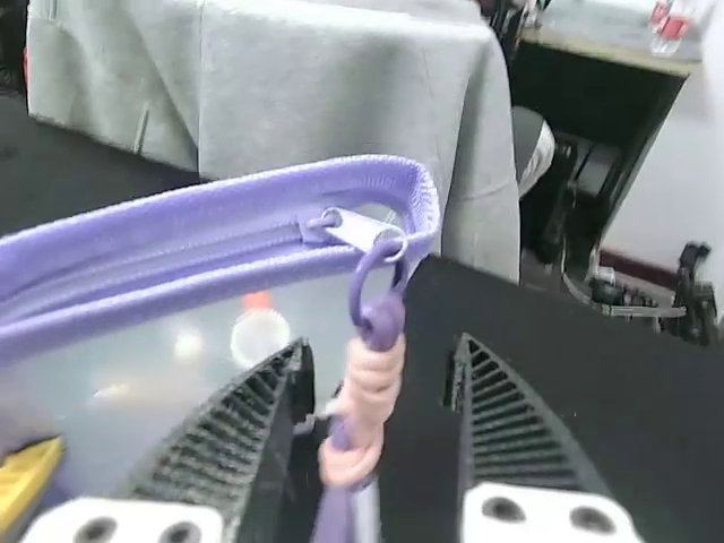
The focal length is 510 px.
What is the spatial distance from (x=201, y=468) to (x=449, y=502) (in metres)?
0.229

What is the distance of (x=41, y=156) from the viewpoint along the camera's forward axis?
0.525 m

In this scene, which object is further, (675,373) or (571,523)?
(675,373)

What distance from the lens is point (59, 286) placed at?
14.6 centimetres

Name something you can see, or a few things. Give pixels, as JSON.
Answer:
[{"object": "zip slider", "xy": [345, 226]}, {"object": "pull cord", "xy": [380, 318]}]

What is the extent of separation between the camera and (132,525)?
0.071m

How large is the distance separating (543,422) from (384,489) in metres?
0.209

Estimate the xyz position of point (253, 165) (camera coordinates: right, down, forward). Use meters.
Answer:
(-0.108, -0.104, 0.545)

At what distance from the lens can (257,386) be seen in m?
0.106

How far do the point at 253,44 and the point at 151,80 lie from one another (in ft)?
0.452

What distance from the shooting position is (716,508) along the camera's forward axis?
0.286 metres

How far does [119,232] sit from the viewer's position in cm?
14.4

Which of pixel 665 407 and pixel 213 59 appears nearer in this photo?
pixel 665 407

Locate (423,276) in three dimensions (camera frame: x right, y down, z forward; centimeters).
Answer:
(5.7, 1.0, 42.6)

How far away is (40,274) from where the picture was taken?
14.7 cm

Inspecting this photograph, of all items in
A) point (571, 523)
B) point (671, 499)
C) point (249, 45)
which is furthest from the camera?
point (249, 45)

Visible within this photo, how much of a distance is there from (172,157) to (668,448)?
510 millimetres

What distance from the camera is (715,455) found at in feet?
1.026
